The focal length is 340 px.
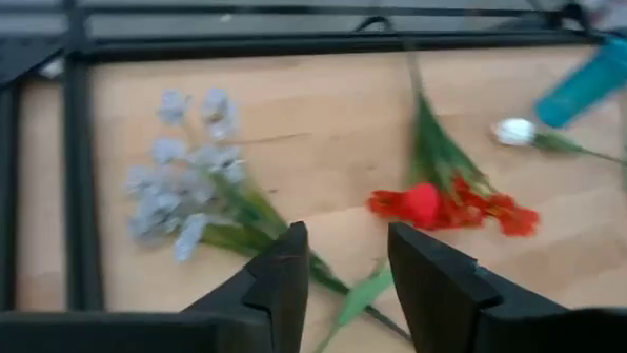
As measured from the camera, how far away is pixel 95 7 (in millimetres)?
1537

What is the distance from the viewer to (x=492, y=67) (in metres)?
0.524

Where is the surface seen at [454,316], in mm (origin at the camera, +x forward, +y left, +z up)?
(64, -27, -27)

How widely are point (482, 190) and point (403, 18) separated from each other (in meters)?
2.043

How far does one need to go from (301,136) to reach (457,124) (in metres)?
0.214

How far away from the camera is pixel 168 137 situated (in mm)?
340

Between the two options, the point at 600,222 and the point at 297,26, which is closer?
the point at 600,222

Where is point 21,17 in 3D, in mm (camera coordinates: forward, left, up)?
(363, 310, 169)

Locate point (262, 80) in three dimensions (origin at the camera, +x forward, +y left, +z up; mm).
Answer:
(401, 60, 112)

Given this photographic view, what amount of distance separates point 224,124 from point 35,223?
17.7 centimetres

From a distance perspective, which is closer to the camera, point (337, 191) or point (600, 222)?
point (337, 191)

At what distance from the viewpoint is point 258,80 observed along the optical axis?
1.310 feet

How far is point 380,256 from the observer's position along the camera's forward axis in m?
0.334

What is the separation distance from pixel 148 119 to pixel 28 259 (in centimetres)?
15.6

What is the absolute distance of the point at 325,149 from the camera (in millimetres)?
378

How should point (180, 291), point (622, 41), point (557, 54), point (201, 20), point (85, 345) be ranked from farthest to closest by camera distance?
point (201, 20)
point (557, 54)
point (622, 41)
point (180, 291)
point (85, 345)

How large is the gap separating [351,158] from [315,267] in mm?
132

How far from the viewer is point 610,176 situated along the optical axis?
0.476 m

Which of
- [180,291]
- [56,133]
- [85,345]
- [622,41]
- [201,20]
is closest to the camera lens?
[85,345]

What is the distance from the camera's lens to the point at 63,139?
29.9 cm

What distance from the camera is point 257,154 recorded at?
1.163ft

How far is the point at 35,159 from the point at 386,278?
12.93 inches

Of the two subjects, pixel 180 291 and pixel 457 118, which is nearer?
pixel 180 291
